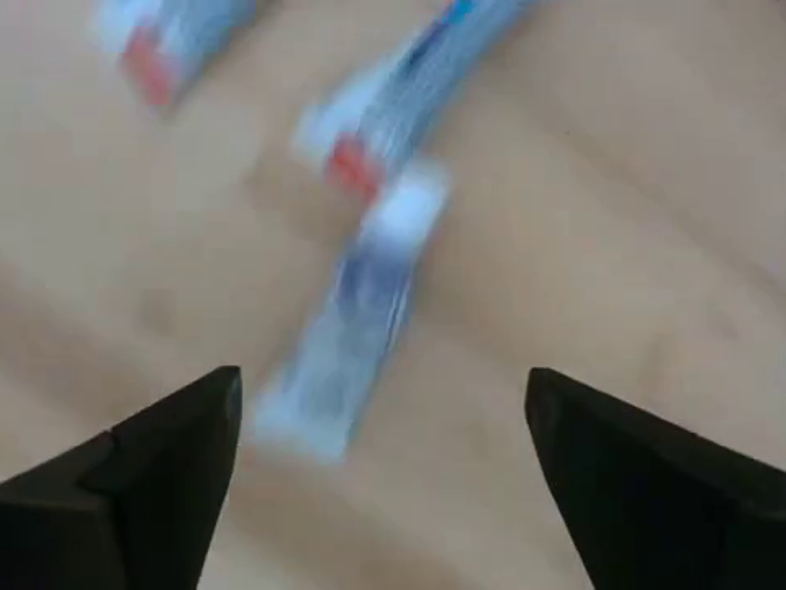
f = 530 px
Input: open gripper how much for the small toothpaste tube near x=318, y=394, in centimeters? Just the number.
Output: 2.6
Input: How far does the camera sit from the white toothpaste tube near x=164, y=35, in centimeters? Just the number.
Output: 15.9
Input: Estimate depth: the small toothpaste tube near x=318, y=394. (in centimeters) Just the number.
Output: 17.2
